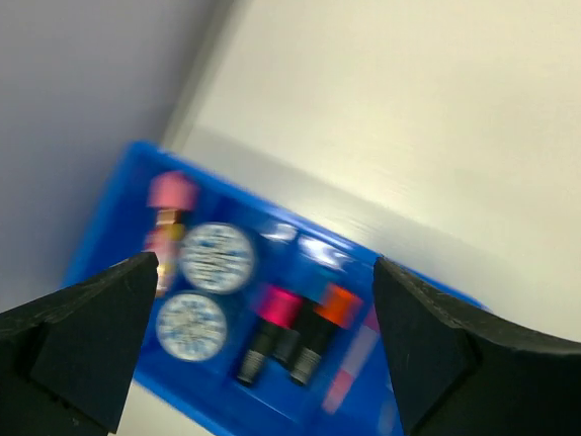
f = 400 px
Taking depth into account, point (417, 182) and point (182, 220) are 24.2 centimeters apart.
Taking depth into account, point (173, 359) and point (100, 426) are 32.1 centimeters apart.
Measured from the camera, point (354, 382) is 39.0 centimeters away.
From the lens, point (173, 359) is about 40.4 centimeters away.
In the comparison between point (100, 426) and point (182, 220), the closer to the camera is point (100, 426).
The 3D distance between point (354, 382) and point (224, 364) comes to 13.3 centimeters.
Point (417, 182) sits 40.1 centimeters from the camera.
